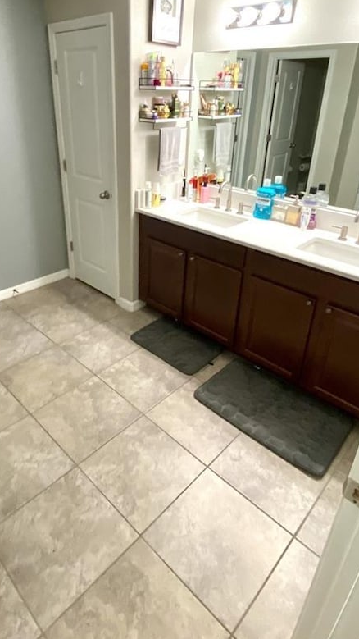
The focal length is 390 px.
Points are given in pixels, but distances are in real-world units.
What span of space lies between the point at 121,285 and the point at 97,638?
7.00ft

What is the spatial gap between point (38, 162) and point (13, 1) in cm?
108

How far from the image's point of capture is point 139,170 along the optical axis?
2.57 metres

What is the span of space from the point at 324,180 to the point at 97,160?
1.57 m

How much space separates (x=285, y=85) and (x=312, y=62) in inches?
7.6

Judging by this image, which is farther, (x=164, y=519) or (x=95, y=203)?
(x=95, y=203)

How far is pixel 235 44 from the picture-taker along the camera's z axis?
2358mm

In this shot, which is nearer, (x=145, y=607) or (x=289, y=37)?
(x=145, y=607)

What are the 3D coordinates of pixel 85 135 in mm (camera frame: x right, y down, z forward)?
(-701, -1375, 2691)

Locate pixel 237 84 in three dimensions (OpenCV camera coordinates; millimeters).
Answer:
(393, -1604, 2476)

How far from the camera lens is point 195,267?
2544 mm

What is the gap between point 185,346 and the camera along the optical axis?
274 cm

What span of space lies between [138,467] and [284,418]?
33.0 inches

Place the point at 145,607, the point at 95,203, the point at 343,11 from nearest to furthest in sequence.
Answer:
the point at 145,607, the point at 343,11, the point at 95,203

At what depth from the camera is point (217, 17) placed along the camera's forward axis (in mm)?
2366

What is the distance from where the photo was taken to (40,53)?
101 inches

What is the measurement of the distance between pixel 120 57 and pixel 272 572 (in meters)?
2.74

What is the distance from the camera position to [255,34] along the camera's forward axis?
2.26m

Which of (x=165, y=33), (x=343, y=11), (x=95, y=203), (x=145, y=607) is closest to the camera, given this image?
(x=145, y=607)

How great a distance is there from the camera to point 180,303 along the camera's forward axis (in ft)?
9.09

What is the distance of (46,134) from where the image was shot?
2.84 meters

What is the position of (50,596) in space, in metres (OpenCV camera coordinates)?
(-0.47, 0.97, 1.50)
